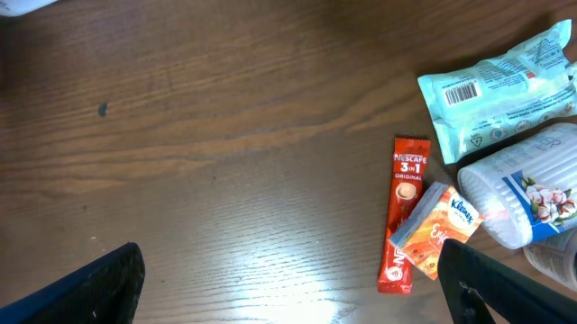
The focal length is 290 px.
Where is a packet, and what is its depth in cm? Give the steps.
Location: (491, 99)
Edge pixels: (494, 58), (523, 130)
Size in the image = √((523 − 494)² + (130 − 58)²) = 78 px
Actual size ≈ 6.9 cm
Distance from the camera = focal length × actual size ÷ size in the image = 290 × 6.9 ÷ 78 = 25.7 cm
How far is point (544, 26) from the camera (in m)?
0.273
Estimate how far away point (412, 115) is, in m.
0.289
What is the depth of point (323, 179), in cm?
30.1
